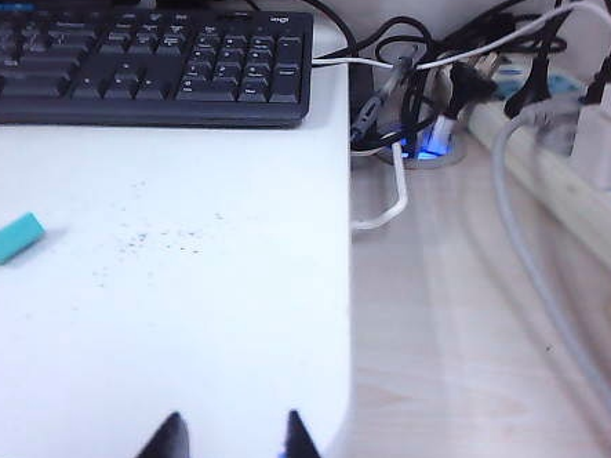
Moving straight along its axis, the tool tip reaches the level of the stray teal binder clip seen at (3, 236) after 6.1 inches.
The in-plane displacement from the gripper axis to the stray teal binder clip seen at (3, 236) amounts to 4.9 inches left and 3.3 inches down.
